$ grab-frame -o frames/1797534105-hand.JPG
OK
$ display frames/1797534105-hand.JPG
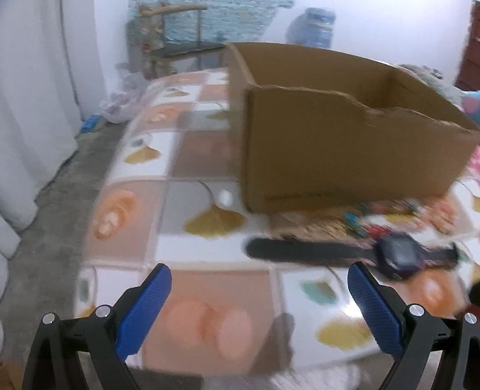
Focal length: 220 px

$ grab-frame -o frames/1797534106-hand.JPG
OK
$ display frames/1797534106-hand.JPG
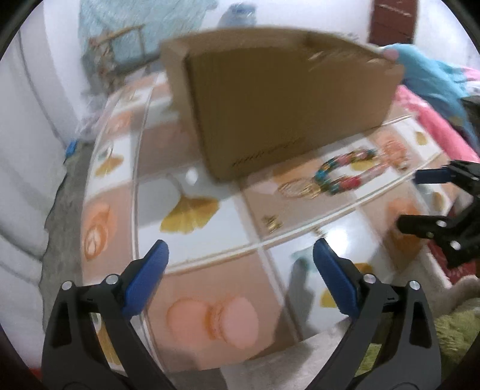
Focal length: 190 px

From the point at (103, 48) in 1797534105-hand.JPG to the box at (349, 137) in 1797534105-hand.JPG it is 162 centimetres.
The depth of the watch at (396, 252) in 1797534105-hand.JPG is 15 centimetres.
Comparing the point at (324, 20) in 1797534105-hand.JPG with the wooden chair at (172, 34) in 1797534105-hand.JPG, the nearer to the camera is the point at (324, 20) in 1797534105-hand.JPG.
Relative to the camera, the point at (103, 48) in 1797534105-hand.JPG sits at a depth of 102 centimetres.
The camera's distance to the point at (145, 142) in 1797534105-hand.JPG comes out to 27 centimetres.
